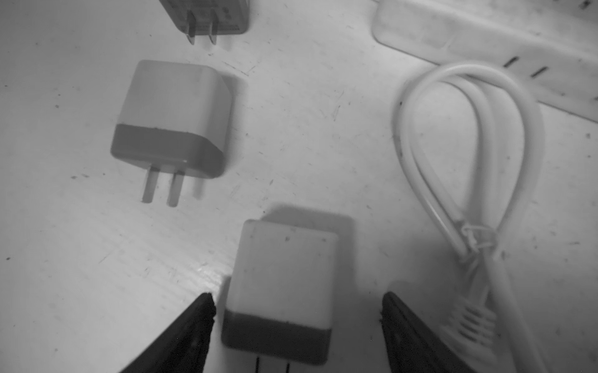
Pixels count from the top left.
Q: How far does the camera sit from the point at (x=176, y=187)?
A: About 4.3 inches.
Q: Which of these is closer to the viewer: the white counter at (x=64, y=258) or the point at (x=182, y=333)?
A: The point at (x=182, y=333).
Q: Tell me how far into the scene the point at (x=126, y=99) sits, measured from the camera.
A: About 3.7 inches.
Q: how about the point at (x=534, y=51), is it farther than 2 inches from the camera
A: Yes.
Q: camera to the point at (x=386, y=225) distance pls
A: About 4.1 inches.
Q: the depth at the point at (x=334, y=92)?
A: About 4.6 inches.
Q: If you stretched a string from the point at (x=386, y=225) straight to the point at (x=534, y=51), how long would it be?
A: About 3.7 inches.
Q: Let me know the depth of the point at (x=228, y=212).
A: About 4.3 inches.
